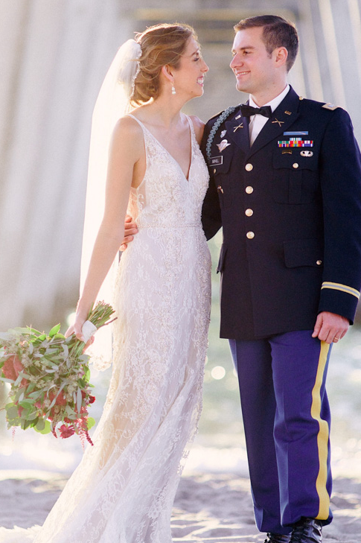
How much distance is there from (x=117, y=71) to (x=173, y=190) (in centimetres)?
76

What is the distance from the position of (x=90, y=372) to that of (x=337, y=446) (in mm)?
8247

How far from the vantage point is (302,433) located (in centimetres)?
742

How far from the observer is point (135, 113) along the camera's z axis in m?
8.39

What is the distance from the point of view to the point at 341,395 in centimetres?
2272

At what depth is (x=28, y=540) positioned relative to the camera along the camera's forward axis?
27.4 feet

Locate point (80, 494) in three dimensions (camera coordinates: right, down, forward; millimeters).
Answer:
(-430, 960, 7834)

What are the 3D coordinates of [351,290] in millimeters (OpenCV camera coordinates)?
(706, 77, 7486)

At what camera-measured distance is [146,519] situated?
7.77 meters

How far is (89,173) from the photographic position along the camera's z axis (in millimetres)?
8726

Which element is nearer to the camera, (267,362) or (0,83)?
(267,362)

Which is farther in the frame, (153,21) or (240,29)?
(153,21)

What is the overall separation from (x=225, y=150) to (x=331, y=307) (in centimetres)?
109

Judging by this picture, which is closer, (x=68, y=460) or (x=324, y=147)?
(x=324, y=147)

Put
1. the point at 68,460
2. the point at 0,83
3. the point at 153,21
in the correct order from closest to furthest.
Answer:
the point at 68,460
the point at 0,83
the point at 153,21

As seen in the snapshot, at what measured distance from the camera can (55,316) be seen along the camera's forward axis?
4142 centimetres

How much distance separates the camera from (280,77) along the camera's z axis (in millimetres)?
8150

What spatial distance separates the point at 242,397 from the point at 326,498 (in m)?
0.72

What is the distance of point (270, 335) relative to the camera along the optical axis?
7713 millimetres

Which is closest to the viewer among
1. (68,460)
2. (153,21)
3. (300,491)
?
(300,491)

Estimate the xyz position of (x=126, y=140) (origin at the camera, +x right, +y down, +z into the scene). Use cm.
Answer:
(-24, -58, 802)

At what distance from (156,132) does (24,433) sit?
9549 mm

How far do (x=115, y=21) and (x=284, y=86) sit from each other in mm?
33301
